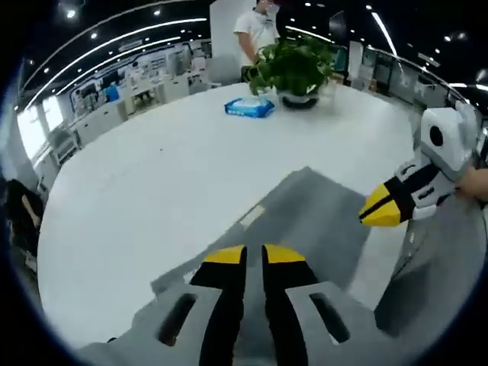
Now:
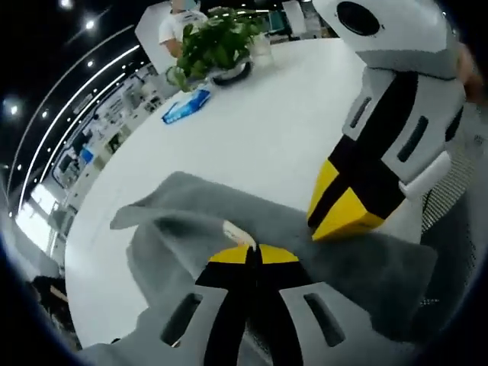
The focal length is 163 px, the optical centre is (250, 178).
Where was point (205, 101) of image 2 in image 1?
[269, 112]
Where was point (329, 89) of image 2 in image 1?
[370, 156]
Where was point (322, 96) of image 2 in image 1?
[364, 160]
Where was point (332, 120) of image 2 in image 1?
[366, 182]
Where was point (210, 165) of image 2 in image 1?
[279, 175]
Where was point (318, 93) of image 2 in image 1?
[362, 155]
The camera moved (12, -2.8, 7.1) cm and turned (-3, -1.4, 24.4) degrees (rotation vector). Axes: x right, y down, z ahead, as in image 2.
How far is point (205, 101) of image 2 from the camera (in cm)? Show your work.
In image 1: (269, 112)
Lens distortion: too large to triangulate
Depth by eye: about 49.3 cm
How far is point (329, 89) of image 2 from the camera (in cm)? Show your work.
In image 1: (370, 156)
Lens distortion: too large to triangulate
Depth by eye: about 28.3 cm
